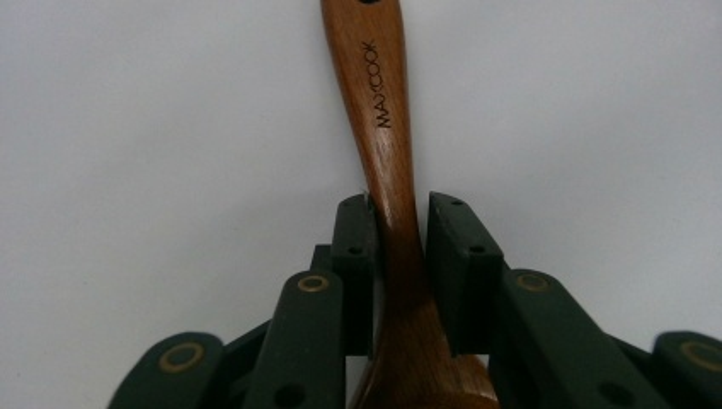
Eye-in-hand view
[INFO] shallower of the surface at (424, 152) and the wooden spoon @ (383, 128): wooden spoon @ (383, 128)
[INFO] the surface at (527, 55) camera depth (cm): 12.0
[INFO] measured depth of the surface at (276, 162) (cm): 11.6
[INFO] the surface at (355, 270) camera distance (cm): 7.3
